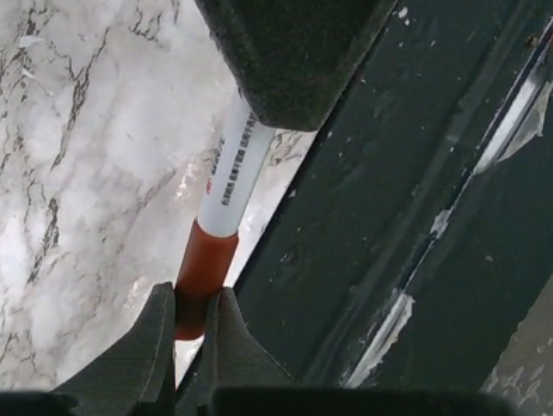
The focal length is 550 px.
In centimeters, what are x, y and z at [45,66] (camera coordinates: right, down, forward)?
(-7.2, -4.4, 16.6)

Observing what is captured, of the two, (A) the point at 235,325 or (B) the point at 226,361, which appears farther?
(A) the point at 235,325

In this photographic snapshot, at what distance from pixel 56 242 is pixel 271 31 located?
0.416ft

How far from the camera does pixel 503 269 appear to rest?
23.8 cm

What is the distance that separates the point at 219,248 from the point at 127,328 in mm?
85

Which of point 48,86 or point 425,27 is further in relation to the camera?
point 425,27

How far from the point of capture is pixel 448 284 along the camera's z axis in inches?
9.10

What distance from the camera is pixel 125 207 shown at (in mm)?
184

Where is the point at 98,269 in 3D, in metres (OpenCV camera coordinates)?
(-0.062, 0.021, 0.186)

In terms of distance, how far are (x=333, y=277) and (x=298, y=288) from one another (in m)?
0.015

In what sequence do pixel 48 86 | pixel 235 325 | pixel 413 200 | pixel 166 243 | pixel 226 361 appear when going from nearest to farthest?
pixel 226 361
pixel 235 325
pixel 48 86
pixel 166 243
pixel 413 200

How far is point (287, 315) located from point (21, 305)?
0.320 ft

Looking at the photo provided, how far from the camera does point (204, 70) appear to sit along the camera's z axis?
0.182 metres

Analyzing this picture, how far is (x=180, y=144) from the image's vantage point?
0.185m

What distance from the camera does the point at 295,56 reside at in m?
0.087

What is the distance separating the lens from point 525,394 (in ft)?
0.850

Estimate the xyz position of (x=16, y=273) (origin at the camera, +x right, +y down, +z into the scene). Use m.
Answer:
(-0.088, 0.022, 0.177)

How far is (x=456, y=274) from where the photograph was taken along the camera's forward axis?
0.231 metres

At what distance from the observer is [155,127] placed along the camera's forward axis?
0.181 m

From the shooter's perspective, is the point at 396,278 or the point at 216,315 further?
the point at 396,278

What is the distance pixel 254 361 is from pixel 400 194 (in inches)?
5.50

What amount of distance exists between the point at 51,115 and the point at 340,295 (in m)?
0.126

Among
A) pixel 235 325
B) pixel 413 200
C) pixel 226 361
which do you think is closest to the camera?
pixel 226 361
